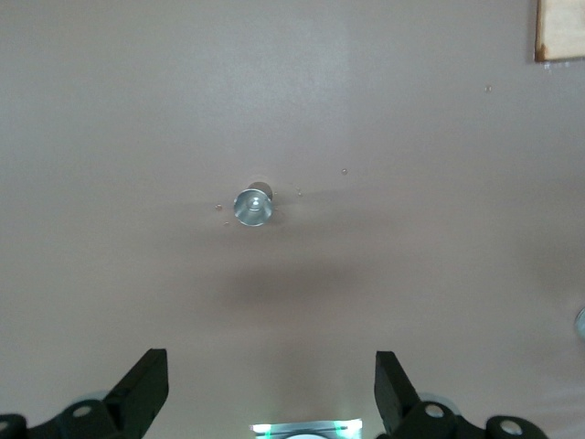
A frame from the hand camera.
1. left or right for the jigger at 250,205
left
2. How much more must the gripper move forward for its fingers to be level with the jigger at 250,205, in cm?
29.1 cm
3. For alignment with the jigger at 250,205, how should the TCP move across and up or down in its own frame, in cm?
left 4.7 cm, up 6.0 cm
